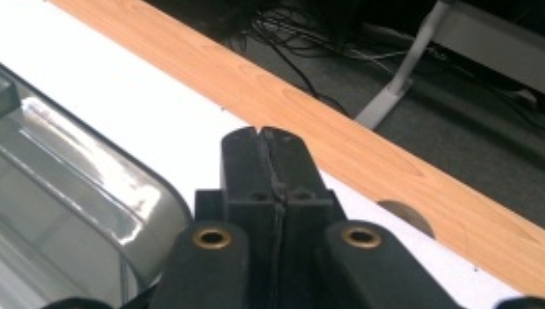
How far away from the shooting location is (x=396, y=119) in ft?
5.154

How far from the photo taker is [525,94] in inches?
73.71

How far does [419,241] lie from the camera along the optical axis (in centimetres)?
30.2

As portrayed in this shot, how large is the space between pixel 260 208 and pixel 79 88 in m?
0.276

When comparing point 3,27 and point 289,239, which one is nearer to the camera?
point 289,239

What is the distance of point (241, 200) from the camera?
80mm

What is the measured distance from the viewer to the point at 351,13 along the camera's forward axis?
155.6 cm

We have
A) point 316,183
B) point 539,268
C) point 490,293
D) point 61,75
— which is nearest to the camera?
point 316,183

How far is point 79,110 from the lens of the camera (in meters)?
0.296

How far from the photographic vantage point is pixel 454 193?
37.6cm

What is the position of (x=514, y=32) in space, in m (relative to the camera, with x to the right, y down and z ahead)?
(0.708, -0.363, 1.403)

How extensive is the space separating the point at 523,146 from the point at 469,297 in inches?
61.85

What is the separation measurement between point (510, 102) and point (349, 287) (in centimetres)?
199.2

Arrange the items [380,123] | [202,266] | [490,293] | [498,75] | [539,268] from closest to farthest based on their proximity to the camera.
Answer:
[202,266], [490,293], [539,268], [380,123], [498,75]

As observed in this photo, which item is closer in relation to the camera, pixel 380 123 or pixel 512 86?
pixel 380 123

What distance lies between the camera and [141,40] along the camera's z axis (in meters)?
0.408

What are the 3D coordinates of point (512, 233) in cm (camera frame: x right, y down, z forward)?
(17.8, 5.8, 36.2)

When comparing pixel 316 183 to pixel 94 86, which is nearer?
pixel 316 183

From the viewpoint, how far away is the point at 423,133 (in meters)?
1.552

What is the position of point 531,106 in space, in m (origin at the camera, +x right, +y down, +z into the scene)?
(0.985, -0.186, 1.847)

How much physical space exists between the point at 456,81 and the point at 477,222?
1.625m

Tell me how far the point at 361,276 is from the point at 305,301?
0.072 ft

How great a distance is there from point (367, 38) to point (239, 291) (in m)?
1.906
